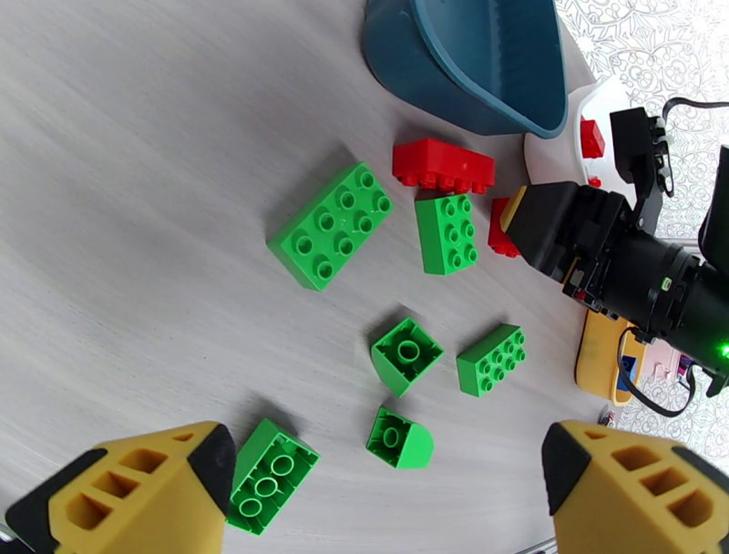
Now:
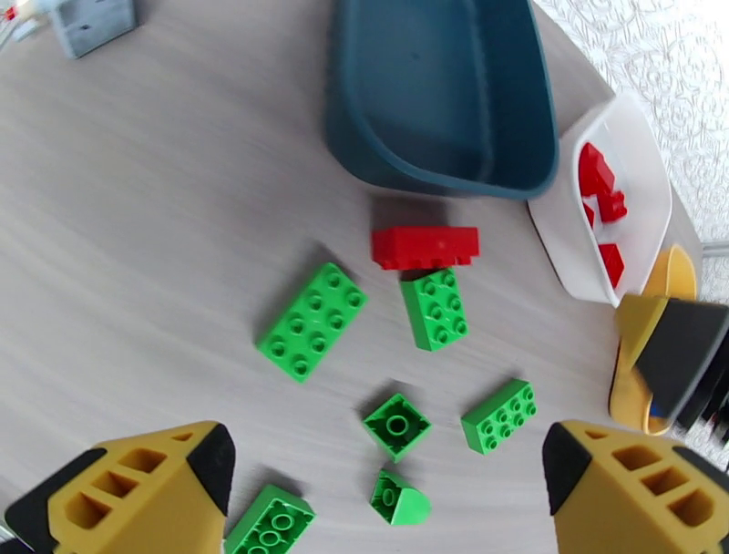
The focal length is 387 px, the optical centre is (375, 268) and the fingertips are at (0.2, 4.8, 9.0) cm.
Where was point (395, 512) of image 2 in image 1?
[402, 453]
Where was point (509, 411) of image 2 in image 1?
[504, 353]
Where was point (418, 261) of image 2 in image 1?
[442, 179]
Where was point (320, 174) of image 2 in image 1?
[351, 80]
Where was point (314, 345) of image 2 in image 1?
[340, 246]
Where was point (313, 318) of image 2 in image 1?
[341, 216]
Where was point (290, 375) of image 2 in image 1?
[310, 279]
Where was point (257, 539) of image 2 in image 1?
[251, 490]
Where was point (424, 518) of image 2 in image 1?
[427, 462]
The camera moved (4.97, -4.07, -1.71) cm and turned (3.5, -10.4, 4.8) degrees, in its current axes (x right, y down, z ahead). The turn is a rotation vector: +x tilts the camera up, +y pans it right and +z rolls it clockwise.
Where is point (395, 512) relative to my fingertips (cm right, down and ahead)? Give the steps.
In image 1: (402, 453)
Lens distortion: small
Corrected for the turn = (402, 453) rotated by (-3.5, 10.4, -4.8) degrees = (494, 484)
Shift in x = 494 − 395 = 99 px
Pixels from centre = 494 − 375 = 119 px
Depth = (focal length × move right − pixels from centre × move ahead) ÷ shift = (387 × 4.97 − 119 × (-1.71)) ÷ 99 = (1923.39 − (-203.49)) ÷ 99 = 2126.88 ÷ 99 = 21.5 cm
Right of the camera ≈ 1.3 cm
Down from the camera ≈ 16.2 cm
Offset = (right, down, depth) − fingertips = (1.3, 16.2, 21.5) − (0.2, 4.8, 9.0) = (1.1, 11.4, 12.5) cm
Would closing now pinch that exact spot? no
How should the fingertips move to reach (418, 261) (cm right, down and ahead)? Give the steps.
In image 1: (442, 179)
Lens distortion: small
Corrected for the turn = (442, 179) rotated by (-3.5, 10.4, -4.8) degrees = (509, 192)
Shift in x = 509 − 418 = 91 px
Pixels from centre = 509 − 375 = 134 px
Depth = (focal length × move right − pixels from centre × move ahead) ÷ shift = (387 × 4.97 − 134 × (-1.71)) ÷ 91 = (1923.39 − (-229.14)) ÷ 91 = 2152.53 ÷ 91 = 23.7 cm
Right of the camera = (x − centre x) × depth ÷ focal length = (418 − 375) × 23.7 ÷ 387 = 2.6 cm
Down from the camera = (y − centre y) × depth ÷ focal length = (261 − 268) × 23.7 ÷ 387 = -0.4 cm
Offset = (right, down, depth) − fingertips = (2.6, -0.4, 23.7) − (0.2, 4.8, 9.0) = (2.4, -5.2, 14.7) cm
Would closing now pinch that exact spot? no
